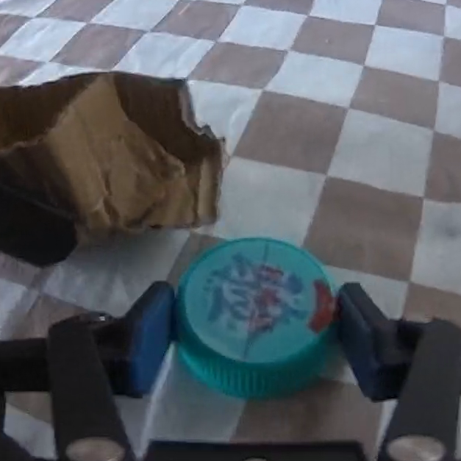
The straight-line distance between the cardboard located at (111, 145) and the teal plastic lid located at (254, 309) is 6.5 cm.
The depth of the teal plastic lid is 13.0 cm.
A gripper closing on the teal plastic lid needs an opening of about 3.8 cm.
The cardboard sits 15.9 cm from the camera.
